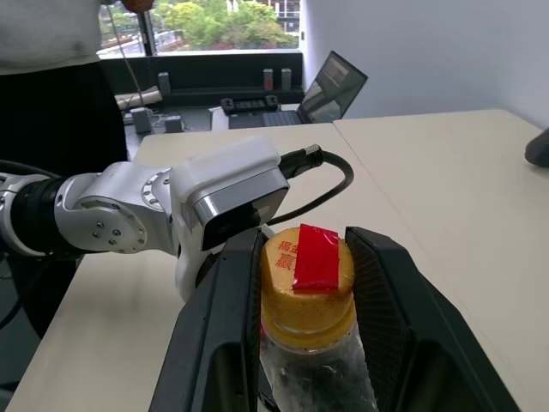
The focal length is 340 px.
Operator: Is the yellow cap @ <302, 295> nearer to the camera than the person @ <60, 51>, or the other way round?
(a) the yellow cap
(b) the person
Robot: (a) the yellow cap
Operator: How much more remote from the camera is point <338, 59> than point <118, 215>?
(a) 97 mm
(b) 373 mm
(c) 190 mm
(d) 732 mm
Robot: (d) 732 mm
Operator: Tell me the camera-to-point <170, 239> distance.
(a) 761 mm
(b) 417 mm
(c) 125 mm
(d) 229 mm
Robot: (d) 229 mm
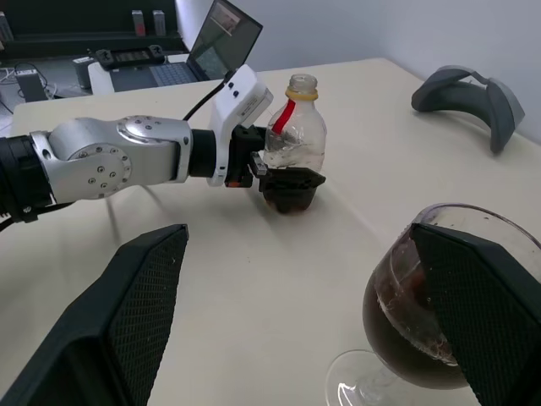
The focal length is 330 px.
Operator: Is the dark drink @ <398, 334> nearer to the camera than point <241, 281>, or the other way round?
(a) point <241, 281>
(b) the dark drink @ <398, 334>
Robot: (b) the dark drink @ <398, 334>
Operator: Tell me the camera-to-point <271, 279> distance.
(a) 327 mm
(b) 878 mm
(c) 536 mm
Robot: (a) 327 mm
